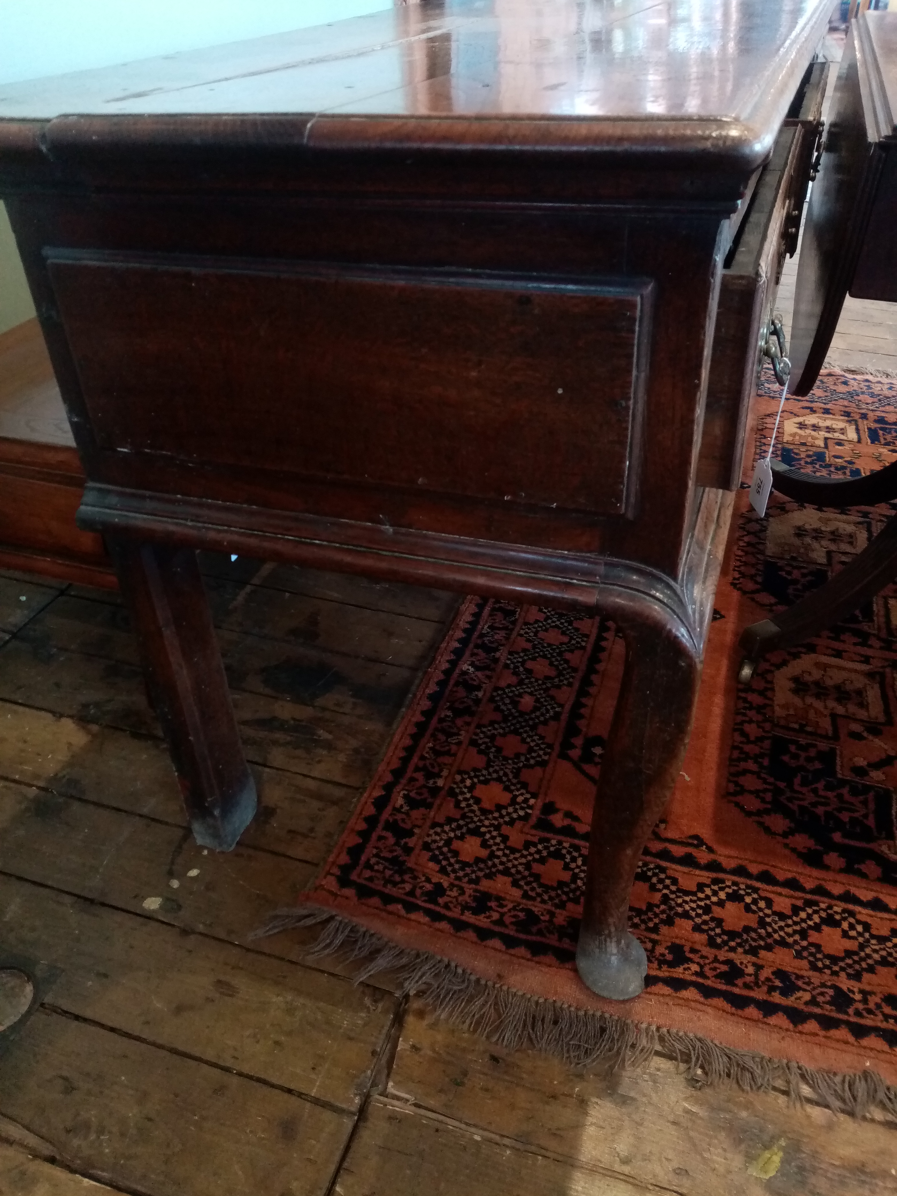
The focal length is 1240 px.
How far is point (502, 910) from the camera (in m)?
1.297
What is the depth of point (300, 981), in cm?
123.4
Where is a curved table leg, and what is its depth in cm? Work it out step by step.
Position in the image: (634, 785)
Edge pixels: (602, 993), (663, 609)
Size in the image = √((663 − 602)² + (993 − 609)²) = 389 px
True size ≈ 32.4 cm
Distance from the camera = focal length × true size ÷ size in the image = 1240 × 32.4 ÷ 389 = 103.3 cm
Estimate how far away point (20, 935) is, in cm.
129.1
